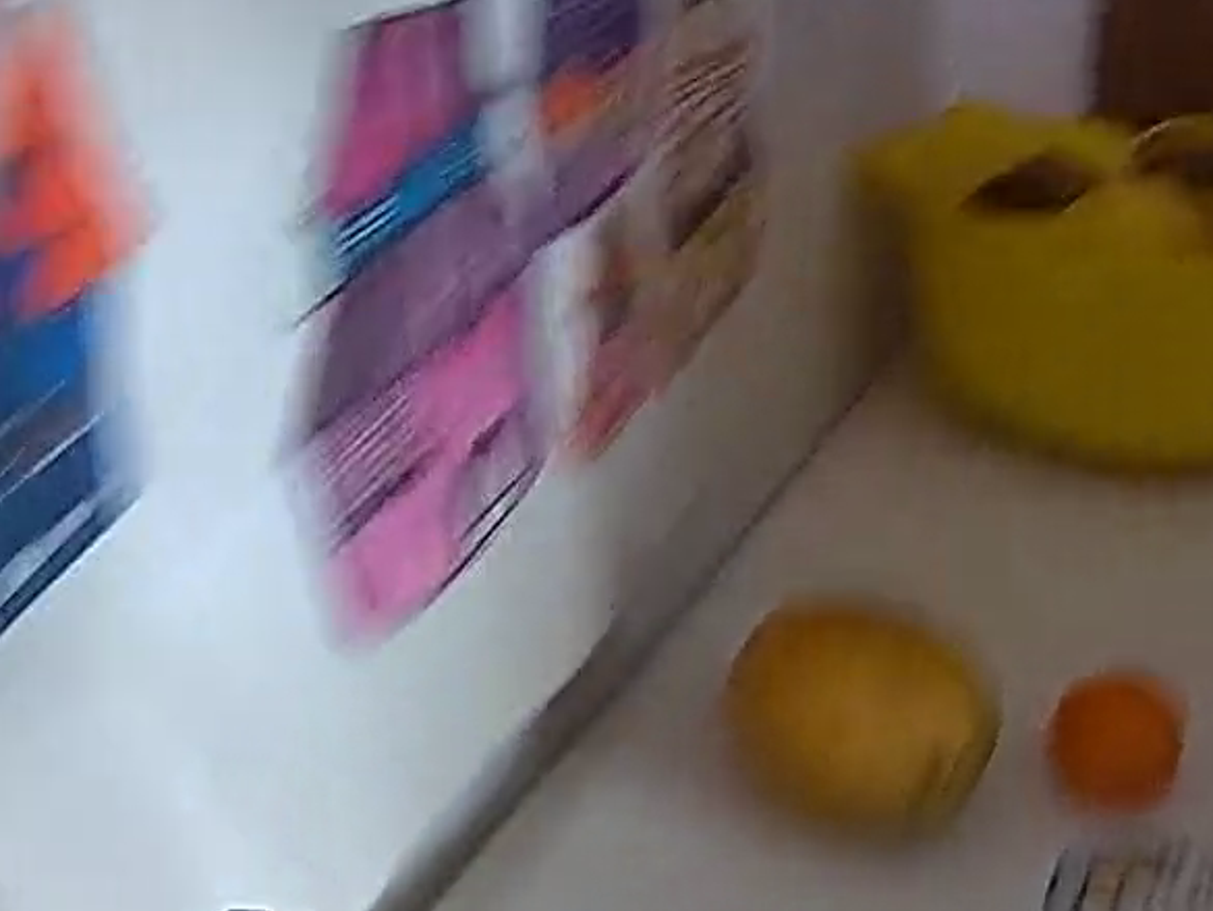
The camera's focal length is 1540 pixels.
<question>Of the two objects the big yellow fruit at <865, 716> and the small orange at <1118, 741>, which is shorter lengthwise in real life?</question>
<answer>small orange</answer>
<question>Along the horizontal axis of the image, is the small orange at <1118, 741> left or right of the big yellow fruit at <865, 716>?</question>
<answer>right</answer>
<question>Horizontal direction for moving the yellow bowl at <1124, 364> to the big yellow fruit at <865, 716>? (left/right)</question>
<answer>left</answer>
